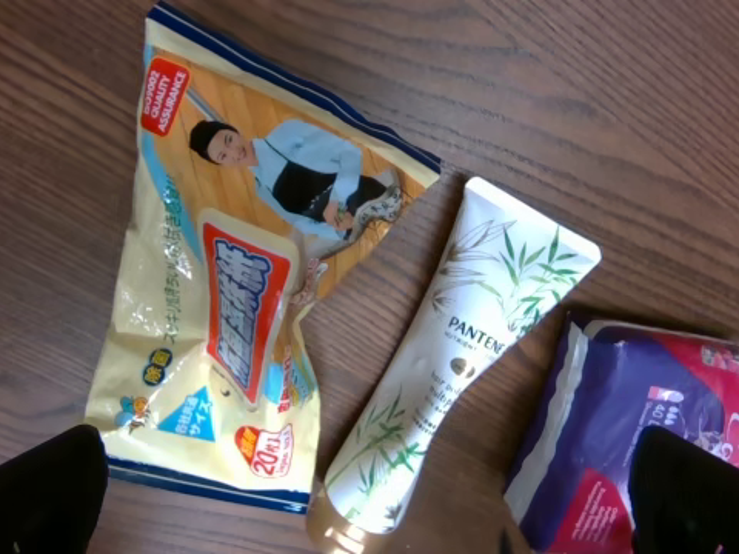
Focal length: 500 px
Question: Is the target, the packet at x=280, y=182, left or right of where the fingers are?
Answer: left

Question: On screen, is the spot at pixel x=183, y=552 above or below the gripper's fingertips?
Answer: below

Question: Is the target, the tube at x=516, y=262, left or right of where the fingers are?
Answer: right

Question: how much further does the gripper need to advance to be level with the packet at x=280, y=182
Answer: 0.126 m

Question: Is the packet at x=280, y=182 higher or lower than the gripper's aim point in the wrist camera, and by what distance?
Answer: up: 0.018 m

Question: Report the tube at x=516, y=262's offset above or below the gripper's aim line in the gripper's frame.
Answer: down: 0.027 m

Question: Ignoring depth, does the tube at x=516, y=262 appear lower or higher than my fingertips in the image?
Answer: higher

